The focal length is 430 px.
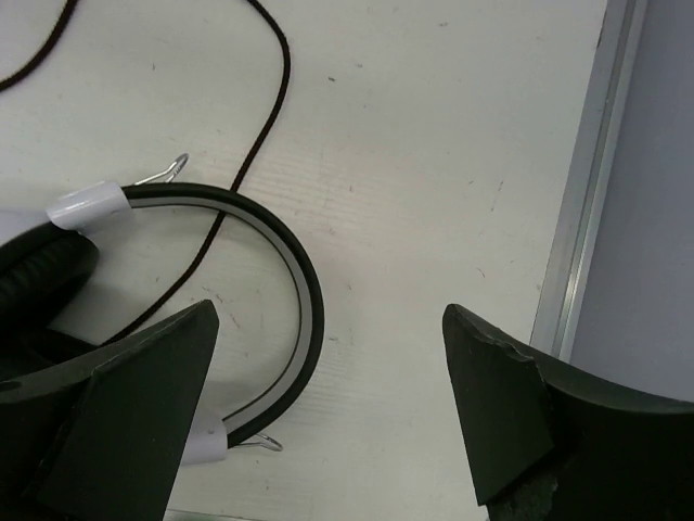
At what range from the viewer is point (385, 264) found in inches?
11.72

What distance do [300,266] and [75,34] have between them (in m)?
0.196

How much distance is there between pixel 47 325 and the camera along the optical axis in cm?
24.7

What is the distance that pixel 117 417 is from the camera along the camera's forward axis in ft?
0.277

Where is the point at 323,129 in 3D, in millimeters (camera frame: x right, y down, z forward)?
(-16, -93, 287)

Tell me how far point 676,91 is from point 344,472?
38.0 centimetres

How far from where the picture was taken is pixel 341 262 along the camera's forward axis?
291 mm

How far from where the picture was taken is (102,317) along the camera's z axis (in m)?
0.261

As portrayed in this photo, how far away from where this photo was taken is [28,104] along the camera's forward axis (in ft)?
0.821

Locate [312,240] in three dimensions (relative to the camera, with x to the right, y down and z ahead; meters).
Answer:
(-0.023, -0.018, 0.287)

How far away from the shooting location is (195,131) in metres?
0.270

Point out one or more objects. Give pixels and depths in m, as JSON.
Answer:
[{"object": "headband", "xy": [294, 270], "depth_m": 0.270}]

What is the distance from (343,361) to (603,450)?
239 millimetres

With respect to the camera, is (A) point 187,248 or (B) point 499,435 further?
(A) point 187,248

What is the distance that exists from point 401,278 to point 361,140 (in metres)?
0.099

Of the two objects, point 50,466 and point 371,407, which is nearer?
point 50,466

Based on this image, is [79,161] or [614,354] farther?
[614,354]

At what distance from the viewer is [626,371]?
0.310 metres
